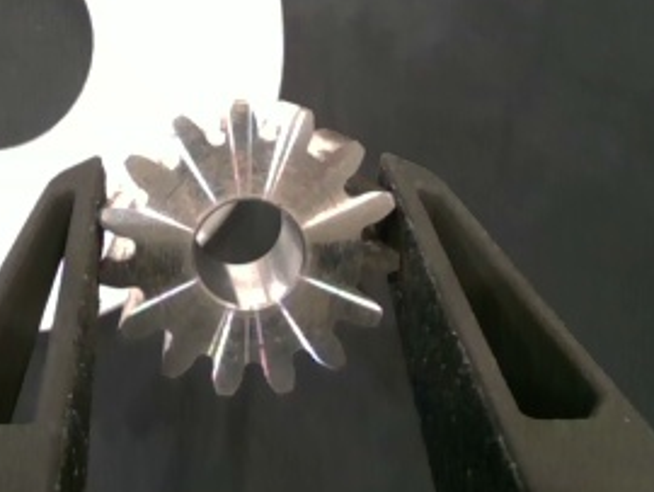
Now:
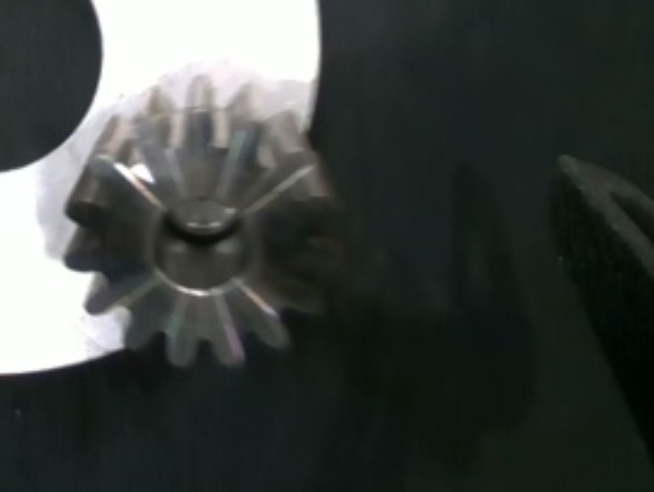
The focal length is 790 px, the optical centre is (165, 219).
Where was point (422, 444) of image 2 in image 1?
[383, 399]
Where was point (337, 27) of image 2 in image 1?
[302, 25]
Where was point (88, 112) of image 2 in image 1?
[78, 98]
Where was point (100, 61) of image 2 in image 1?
[91, 54]
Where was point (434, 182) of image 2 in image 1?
hidden
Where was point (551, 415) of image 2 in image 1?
hidden
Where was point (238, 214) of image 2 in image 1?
moved
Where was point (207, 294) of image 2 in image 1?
moved
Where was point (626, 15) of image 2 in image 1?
[555, 14]
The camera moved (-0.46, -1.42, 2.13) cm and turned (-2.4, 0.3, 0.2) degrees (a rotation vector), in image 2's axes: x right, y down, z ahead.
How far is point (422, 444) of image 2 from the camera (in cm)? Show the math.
Same point in image 1: (383, 399)
Lens distortion: small
Corrected for the turn = (383, 399) rotated by (2.4, -0.3, -0.2) degrees = (377, 364)
Shift in y = 364 - 444 = -80 px
Pixels from centre = 364 - 219 = 145 px
Depth = (focal length × move down - pixels from centre × move ahead) / shift = (790 × (-1.42) - 145 × 2.13) / (-80) = (-1121.8 - 308.85) / (-80) = -1430.65 / (-80) = 17.9 cm
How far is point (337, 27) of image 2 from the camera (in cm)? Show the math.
Same point in image 1: (302, 25)
Lens distortion: small
Corrected for the turn = (302, 25) rotated by (2.4, -0.3, -0.2) degrees = (299, -11)
Shift in x = 299 - 337 = -38 px
Pixels from centre = 299 - 165 = 134 px
Depth = (focal length × move right - pixels from centre × move ahead) / shift = (790 × (-0.46) - 134 × 2.13) / (-38) = (-363.4 - 285.42) / (-38) = -648.82 / (-38) = 17.1 cm
